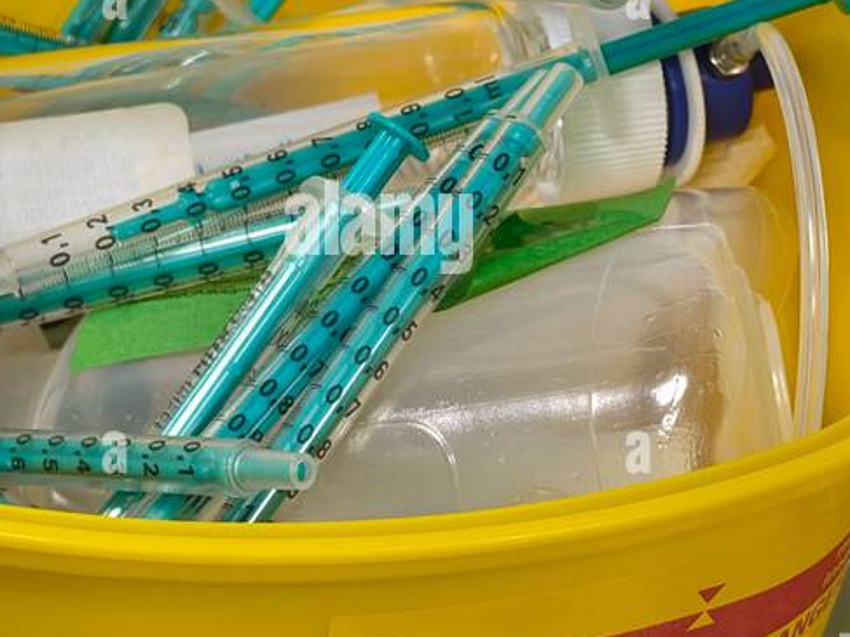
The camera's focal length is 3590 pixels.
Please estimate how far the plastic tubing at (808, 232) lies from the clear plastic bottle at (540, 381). Straight line: 4cm.
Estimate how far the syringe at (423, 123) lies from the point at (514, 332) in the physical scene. 3cm or so.
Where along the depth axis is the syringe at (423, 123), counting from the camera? I'd estimate 52cm.
